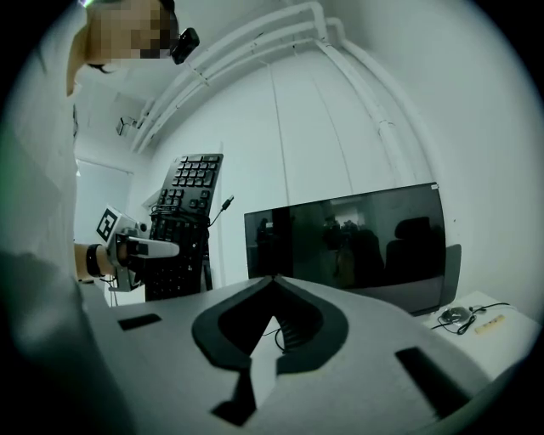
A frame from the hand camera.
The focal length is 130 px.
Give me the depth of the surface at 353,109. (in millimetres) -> 538
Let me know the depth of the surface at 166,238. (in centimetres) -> 20.5
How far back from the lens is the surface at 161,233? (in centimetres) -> 20.5
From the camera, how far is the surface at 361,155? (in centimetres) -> 51.2
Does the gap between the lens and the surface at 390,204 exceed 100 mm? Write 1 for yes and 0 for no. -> 1
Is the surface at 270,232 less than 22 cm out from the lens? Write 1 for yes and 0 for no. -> 0
